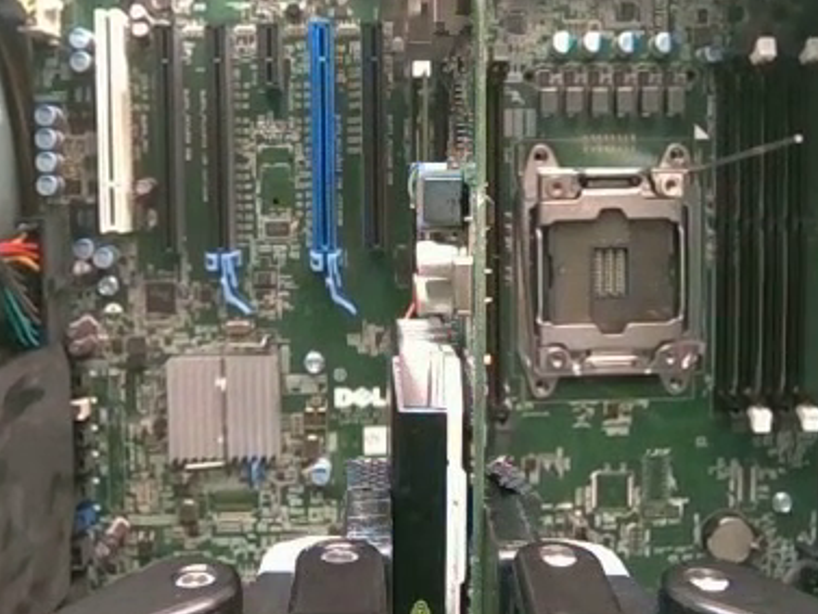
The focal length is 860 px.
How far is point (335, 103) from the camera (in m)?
0.340
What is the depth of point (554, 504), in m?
0.354
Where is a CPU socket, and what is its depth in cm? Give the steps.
Location: (608, 254)
Endpoints: (607, 169), (610, 375)
Size in the image = √((610 - 607)² + (375 - 169)²) = 206 px
True size ≈ 8.4 cm
Distance = focal length · true size / size in the image = 860 · 8.4 / 206 = 35.1 cm
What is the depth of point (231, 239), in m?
0.342
